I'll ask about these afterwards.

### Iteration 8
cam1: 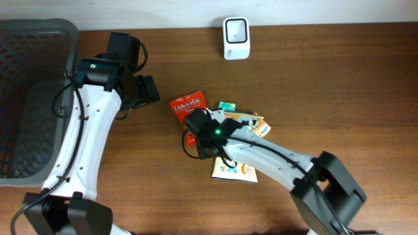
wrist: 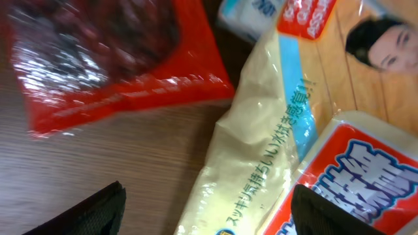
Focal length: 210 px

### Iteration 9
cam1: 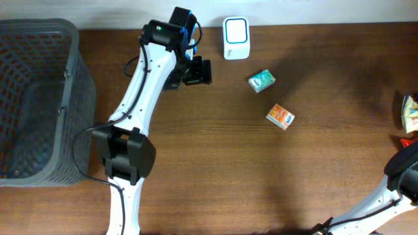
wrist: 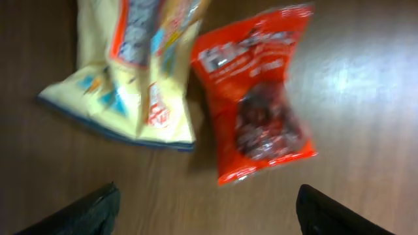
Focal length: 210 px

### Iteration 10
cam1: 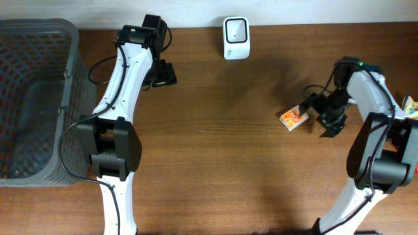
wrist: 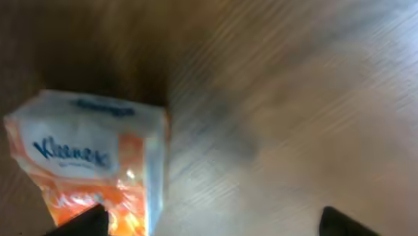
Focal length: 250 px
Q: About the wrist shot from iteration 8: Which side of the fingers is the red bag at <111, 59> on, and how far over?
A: Left 0.046 metres
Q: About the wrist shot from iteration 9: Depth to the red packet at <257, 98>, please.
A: Around 0.183 metres
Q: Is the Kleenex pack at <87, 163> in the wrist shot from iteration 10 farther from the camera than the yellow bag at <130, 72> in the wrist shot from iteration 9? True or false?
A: False
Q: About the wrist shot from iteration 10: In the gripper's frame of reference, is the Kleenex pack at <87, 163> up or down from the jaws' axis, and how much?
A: Up 0.021 metres
